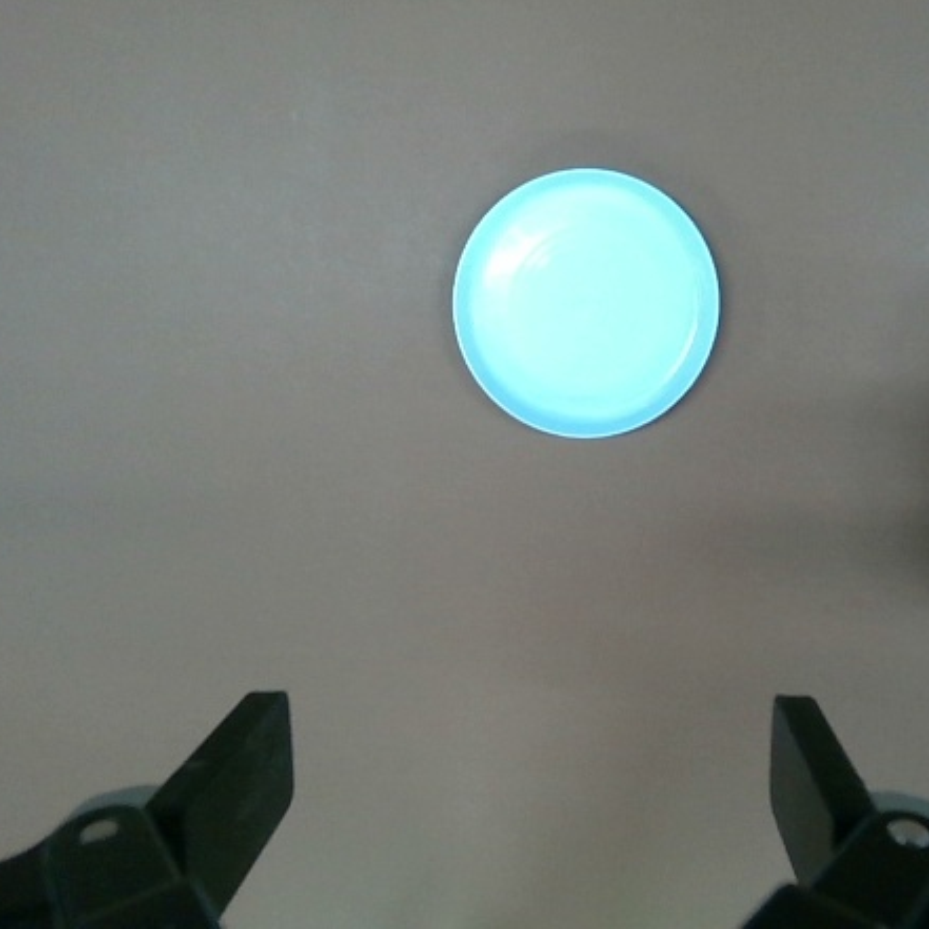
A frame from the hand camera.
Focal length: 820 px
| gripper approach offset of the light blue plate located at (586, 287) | 43cm |
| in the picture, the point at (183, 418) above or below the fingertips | above |
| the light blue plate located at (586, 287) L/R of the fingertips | right |
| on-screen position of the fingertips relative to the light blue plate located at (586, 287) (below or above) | below |
